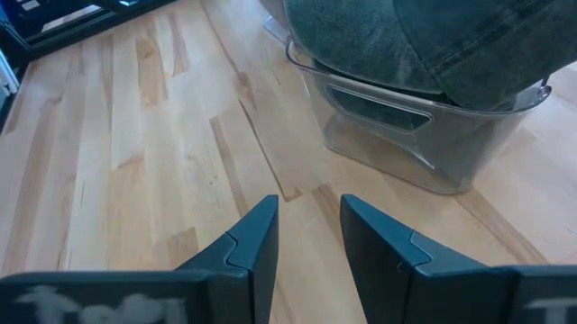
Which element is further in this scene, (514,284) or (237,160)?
(237,160)

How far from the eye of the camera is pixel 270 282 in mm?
87

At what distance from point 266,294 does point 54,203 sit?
0.368 m

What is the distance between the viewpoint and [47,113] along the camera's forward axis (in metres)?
0.464

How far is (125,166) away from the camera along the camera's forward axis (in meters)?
0.349

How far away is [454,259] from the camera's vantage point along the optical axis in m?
0.060

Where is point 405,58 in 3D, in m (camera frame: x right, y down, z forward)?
(0.082, -0.072, 0.202)

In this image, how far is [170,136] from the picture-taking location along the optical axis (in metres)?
0.364

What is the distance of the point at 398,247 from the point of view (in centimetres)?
6.6

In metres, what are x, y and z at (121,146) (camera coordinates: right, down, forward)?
(-0.211, -0.021, 0.373)

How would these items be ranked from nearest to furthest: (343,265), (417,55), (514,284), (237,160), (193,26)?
(514,284) < (417,55) < (343,265) < (237,160) < (193,26)

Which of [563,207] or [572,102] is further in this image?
[572,102]

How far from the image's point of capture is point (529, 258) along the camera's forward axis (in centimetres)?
20.9

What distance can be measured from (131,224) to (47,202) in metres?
0.131

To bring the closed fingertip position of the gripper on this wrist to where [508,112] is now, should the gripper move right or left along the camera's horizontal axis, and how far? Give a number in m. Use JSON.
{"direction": "right", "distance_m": 0.126}

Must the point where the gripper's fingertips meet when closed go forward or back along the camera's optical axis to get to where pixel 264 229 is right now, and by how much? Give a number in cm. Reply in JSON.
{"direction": "back", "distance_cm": 3.2}

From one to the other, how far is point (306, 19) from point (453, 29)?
0.316 ft

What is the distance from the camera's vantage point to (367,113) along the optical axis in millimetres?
224

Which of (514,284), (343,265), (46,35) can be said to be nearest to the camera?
(514,284)

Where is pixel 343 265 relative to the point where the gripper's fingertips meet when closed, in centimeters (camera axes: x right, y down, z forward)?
(3.6, 6.4, 12.7)

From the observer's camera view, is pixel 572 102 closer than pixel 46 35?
Yes

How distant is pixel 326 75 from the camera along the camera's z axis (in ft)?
0.709

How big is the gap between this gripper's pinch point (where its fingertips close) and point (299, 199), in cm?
16.9

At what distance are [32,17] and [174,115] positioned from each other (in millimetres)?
567

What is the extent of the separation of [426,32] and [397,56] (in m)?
0.023

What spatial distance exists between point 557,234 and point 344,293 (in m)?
0.163

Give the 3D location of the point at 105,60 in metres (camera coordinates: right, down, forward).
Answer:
(-0.331, -0.186, 0.530)
